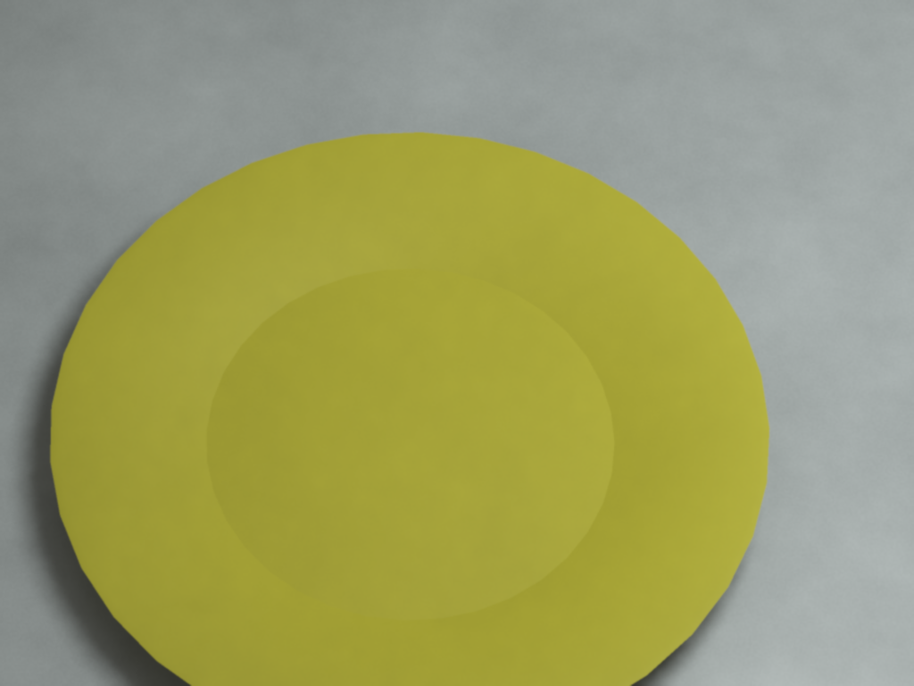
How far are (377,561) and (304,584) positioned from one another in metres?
0.025

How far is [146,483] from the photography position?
84.3 cm

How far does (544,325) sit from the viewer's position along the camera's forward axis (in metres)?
0.889

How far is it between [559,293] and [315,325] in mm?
87

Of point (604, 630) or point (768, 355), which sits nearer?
point (604, 630)

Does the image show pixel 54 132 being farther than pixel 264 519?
Yes

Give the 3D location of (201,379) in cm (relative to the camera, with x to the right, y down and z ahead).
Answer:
(-8.8, 1.2, 87.1)

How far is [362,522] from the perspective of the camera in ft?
2.770

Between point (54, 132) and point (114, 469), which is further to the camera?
point (54, 132)

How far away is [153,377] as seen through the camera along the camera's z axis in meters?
0.866

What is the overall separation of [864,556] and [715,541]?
0.054 metres

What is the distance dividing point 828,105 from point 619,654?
251 mm

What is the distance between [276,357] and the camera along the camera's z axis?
0.879m

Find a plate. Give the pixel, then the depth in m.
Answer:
(410,425), 0.865 m

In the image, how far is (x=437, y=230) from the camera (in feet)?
2.966

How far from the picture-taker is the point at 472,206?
907mm

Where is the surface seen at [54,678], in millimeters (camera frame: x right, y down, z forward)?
(-130, 108, 815)

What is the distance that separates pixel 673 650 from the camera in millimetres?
807
